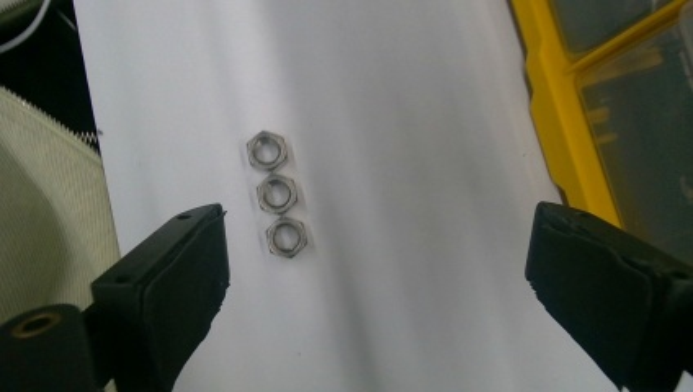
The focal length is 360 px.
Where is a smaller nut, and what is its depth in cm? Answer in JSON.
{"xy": [286, 237], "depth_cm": 20.1}
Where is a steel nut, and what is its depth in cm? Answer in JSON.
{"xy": [268, 154], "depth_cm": 20.5}
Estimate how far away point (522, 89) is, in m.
0.225
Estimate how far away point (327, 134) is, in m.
0.210
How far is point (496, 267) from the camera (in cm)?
21.2
